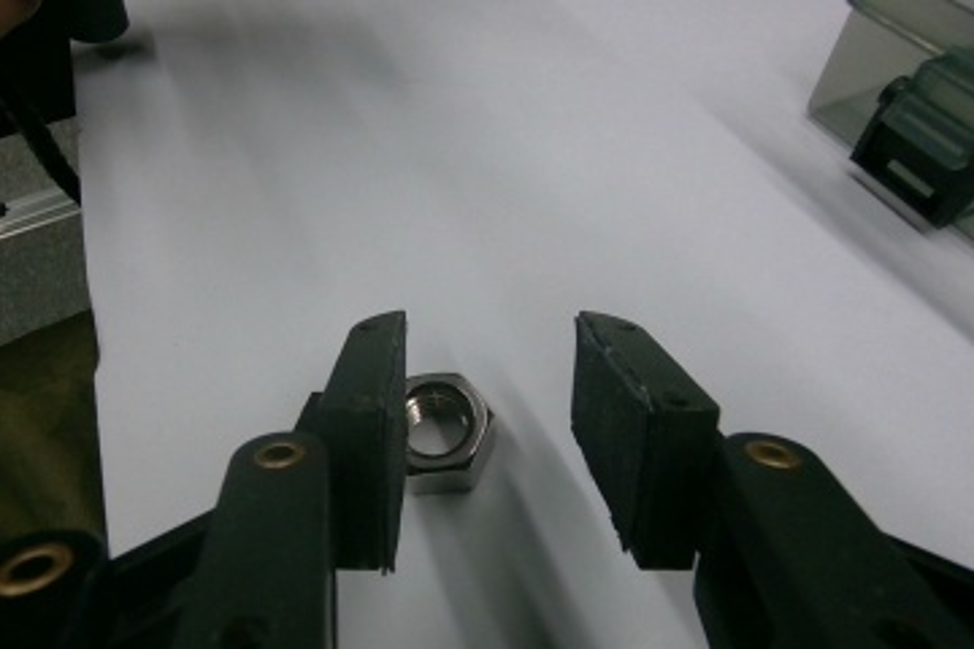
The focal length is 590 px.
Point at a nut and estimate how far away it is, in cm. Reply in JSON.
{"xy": [442, 398], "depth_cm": 11.6}
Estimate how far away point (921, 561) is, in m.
0.062
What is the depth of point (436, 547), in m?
0.111
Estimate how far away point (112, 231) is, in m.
0.168
